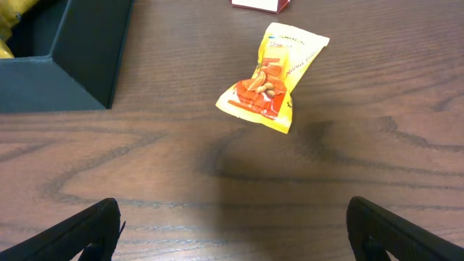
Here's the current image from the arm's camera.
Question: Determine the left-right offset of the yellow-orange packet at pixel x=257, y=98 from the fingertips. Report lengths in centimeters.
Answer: It's 2.2 centimetres right.

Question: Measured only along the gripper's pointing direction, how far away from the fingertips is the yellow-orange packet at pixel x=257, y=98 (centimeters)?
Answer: The yellow-orange packet at pixel x=257, y=98 is 11.8 centimetres ahead.

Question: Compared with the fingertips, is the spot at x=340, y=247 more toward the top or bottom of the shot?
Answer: The spot at x=340, y=247 is nearer the bottom of the shot than the fingertips.

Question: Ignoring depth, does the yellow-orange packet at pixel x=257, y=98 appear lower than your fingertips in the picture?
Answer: No.

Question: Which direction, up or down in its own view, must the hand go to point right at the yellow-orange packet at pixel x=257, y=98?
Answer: Up, in its own frame.

